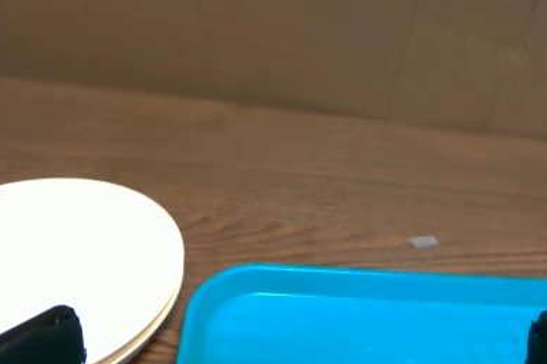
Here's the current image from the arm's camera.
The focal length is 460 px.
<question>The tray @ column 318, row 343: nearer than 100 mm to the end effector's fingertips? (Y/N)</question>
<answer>N</answer>
